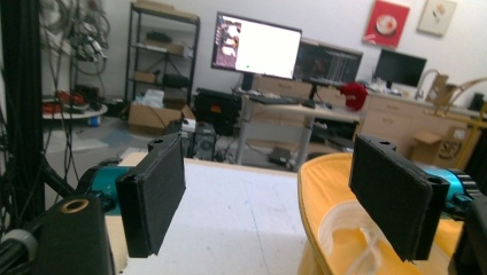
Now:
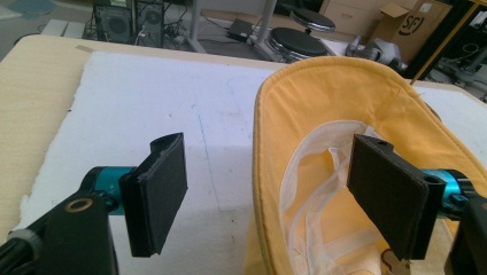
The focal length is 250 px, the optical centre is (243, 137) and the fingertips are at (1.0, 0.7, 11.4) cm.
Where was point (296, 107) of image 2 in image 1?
[326, 184]
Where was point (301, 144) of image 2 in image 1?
[332, 210]
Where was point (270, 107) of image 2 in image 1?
[307, 179]
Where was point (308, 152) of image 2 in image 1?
[341, 226]
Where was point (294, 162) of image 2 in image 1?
[328, 221]
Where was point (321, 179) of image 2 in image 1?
[356, 255]
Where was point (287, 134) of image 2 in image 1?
[321, 200]
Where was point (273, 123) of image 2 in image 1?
[310, 188]
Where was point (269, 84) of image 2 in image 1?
[306, 166]
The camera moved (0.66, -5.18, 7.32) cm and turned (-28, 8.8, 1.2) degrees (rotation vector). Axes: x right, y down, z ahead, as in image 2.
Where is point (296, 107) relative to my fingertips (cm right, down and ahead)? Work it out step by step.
Same point in image 1: (326, 184)
Lens distortion: small
With the camera's turn undone = (326, 184) rotated by (28, -8.8, -1.2) degrees = (286, 58)
Parallax in y = 58 - 107 = -49 px
Pixels from centre = 58 - 137 = -79 px
Depth = (focal length * move down - pixels from centre * move ahead) / parallax = (250 * (-5.18) - (-79) * 7.32) / (-49) = (-1295 - (-578.28)) / (-49) = -716.72 / (-49) = 14.6 cm
Right of the camera = (x - centre x) * depth / focal length = (296 - 243) * 14.6 / 250 = 3.1 cm
Down from the camera = (y - centre y) * depth / focal length = (107 - 137) * 14.6 / 250 = -1.8 cm
From the fingertips = (right, down, depth) - fingertips = (3.1, -1.8, 14.6) - (1.0, 0.7, 11.4) = (2.1, -2.5, 3.2) cm
Between the fingers? no
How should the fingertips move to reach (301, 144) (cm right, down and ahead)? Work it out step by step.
Same point in image 1: (332, 210)
Lens distortion: small
With the camera's turn undone = (332, 210) rotated by (28, -8.8, -1.2) degrees = (289, 83)
Parallax in y = 83 - 144 = -61 px
Pixels from centre = 83 - 137 = -54 px
Depth = (focal length * move down - pixels from centre * move ahead) / parallax = (250 * (-5.18) - (-54) * 7.32) / (-61) = (-1295 - (-395.28)) / (-61) = -899.72 / (-61) = 14.7 cm
Right of the camera = (x - centre x) * depth / focal length = (301 - 243) * 14.7 / 250 = 3.4 cm
Down from the camera = (y - centre y) * depth / focal length = (144 - 137) * 14.7 / 250 = 0.4 cm
From the fingertips = (right, down, depth) - fingertips = (3.4, 0.4, 14.7) - (1.0, 0.7, 11.4) = (2.4, -0.3, 3.3) cm
Between the fingers? no
